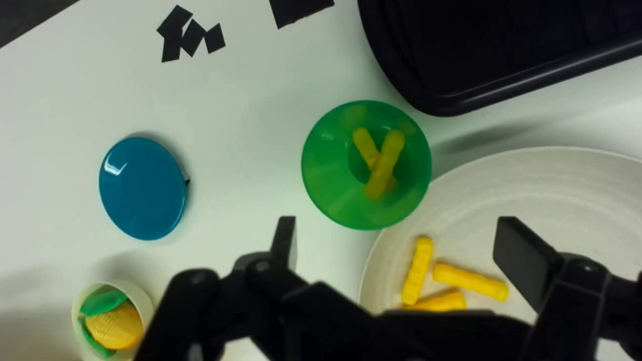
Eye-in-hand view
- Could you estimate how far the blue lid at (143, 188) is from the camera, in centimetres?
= 35
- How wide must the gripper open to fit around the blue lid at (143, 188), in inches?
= 4
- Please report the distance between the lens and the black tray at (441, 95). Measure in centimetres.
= 25
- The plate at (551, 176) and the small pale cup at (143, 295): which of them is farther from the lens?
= small pale cup
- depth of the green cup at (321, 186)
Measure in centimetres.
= 25
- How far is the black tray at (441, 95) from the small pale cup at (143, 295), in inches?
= 13
